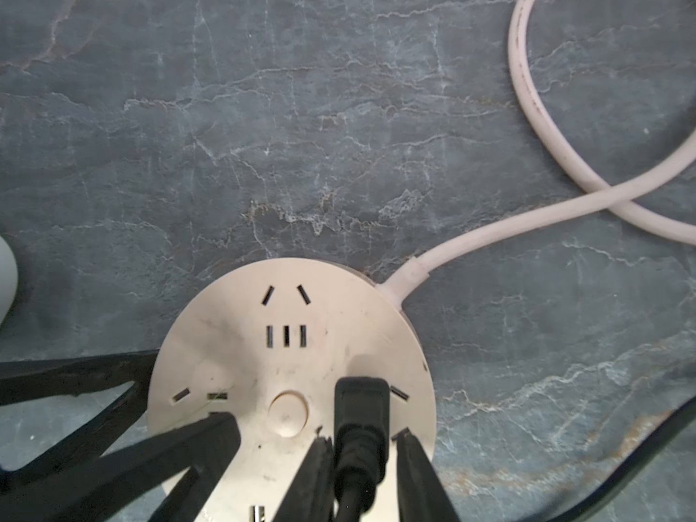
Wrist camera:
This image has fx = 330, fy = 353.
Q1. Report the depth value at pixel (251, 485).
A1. 12.0 cm

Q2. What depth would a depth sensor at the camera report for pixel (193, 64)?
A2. 16.3 cm

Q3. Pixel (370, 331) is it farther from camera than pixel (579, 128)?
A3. no

